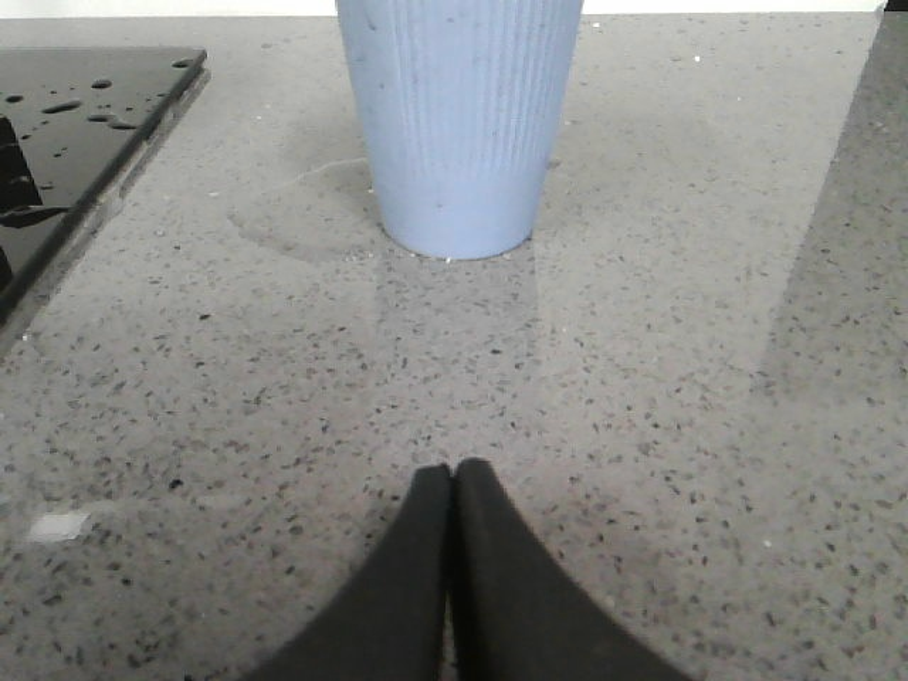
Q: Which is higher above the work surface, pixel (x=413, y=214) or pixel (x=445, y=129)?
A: pixel (x=445, y=129)
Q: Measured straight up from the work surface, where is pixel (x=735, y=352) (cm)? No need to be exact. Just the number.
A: 0
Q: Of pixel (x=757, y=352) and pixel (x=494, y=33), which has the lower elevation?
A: pixel (x=757, y=352)
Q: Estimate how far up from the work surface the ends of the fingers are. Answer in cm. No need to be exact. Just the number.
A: 3
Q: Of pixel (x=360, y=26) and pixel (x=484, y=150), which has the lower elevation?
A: pixel (x=484, y=150)
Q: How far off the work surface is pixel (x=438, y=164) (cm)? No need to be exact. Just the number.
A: 4
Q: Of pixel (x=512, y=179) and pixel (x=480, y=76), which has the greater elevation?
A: pixel (x=480, y=76)
